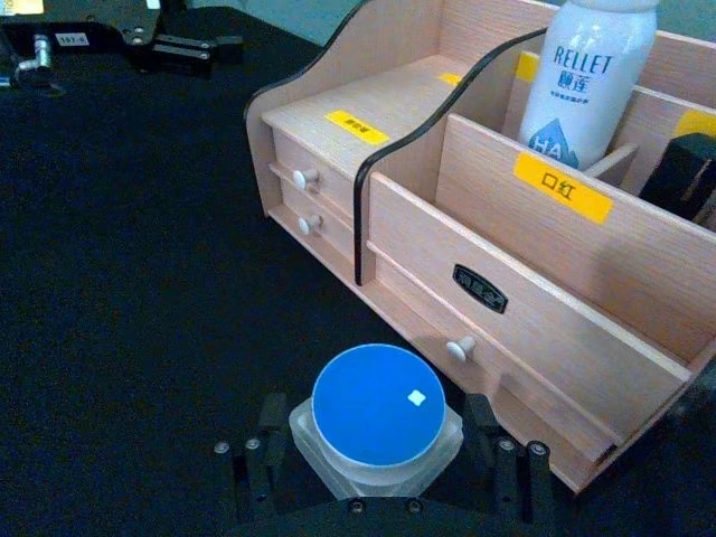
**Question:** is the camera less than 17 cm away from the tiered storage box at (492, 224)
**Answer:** No

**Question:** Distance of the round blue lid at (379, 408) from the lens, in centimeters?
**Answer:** 17.4 cm

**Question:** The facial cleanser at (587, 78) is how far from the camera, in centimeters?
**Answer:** 19.0 cm

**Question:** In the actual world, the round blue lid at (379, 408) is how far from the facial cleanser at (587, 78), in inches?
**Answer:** 6.6 in

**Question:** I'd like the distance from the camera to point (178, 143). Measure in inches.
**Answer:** 16.9 in

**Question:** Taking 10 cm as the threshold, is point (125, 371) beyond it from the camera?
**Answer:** Yes

